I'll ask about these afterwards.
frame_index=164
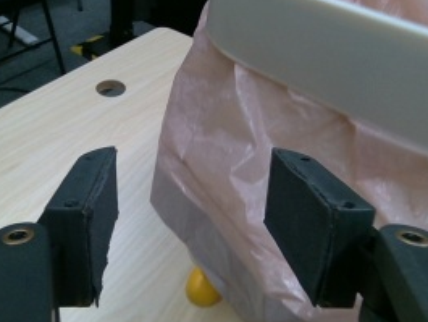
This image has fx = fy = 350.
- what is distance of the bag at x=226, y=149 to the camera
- ~0.154 m
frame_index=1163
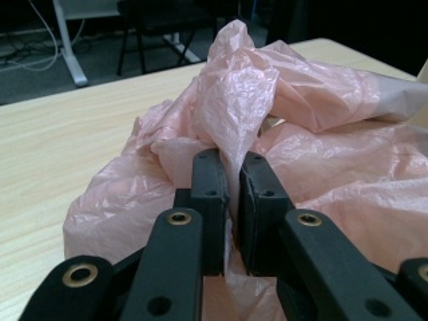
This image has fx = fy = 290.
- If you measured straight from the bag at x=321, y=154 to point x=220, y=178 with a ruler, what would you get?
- ~0.066 m
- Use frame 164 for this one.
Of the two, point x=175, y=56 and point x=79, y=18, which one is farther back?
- point x=79, y=18
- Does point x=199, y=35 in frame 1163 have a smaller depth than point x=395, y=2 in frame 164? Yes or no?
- no
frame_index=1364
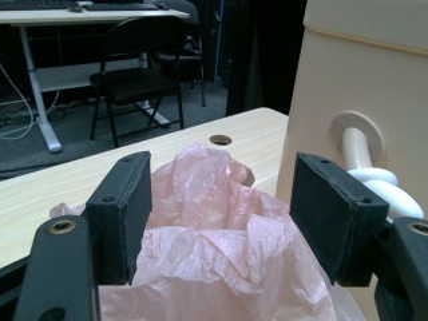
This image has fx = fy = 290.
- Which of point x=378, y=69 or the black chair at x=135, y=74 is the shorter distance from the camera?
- point x=378, y=69
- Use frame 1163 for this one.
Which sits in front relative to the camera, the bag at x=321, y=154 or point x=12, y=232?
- the bag at x=321, y=154
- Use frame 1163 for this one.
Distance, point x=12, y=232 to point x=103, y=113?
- ~0.198 m
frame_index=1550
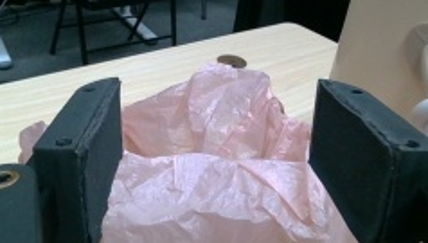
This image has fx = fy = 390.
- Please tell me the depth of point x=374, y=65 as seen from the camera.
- ~0.220 m
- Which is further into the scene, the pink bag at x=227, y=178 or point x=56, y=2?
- point x=56, y=2
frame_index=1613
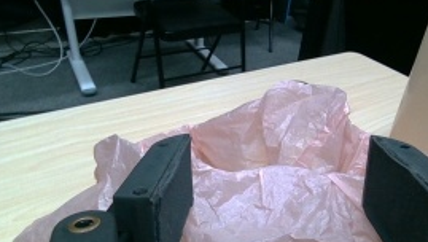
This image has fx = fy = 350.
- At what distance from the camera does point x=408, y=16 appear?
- ~1.353 m
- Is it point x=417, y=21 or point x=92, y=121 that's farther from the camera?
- point x=417, y=21
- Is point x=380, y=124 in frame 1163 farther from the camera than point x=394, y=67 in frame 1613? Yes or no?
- no
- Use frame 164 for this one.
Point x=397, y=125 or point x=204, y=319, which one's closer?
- point x=397, y=125
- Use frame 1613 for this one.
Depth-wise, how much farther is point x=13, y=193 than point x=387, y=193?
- ~0.279 m
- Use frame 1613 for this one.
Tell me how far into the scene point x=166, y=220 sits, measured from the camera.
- ~0.075 m
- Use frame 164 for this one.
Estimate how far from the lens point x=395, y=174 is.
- ~0.143 m
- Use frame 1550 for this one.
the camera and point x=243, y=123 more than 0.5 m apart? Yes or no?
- no
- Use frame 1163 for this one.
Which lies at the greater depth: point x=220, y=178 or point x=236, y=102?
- point x=236, y=102
